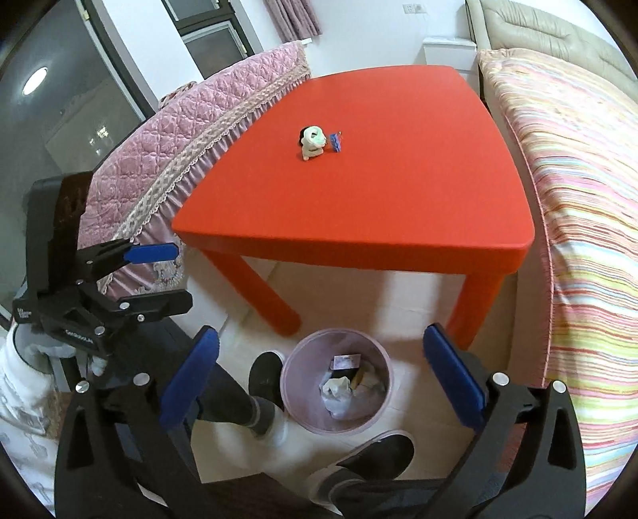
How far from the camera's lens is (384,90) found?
0.447 meters

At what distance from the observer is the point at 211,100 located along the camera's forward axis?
44.5cm

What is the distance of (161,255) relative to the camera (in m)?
0.217

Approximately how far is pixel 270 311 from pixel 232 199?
344mm

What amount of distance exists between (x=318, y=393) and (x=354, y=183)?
497 mm

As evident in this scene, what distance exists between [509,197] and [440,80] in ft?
1.467

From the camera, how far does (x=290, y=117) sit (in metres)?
0.489

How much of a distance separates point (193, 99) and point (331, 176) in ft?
1.320

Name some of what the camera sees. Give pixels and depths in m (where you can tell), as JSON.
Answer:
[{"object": "bed", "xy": [578, 224]}, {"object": "ceiling lamp", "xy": [35, 81]}, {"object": "bin", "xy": [337, 383], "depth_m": 0.533}]

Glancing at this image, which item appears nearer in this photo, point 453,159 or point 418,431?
point 453,159

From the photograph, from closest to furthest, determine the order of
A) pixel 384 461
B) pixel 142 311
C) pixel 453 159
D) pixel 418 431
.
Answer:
pixel 142 311 → pixel 453 159 → pixel 384 461 → pixel 418 431

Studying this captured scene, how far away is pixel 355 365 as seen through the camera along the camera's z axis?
0.549m

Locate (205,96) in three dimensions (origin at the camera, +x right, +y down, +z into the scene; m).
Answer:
(-0.261, -0.373, 0.426)

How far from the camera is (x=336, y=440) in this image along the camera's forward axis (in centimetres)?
49.9

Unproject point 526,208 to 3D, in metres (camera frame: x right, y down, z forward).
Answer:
(0.212, -0.052, 0.180)

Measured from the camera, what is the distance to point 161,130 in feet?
1.222

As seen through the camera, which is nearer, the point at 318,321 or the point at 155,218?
the point at 155,218

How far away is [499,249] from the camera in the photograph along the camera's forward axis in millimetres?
174
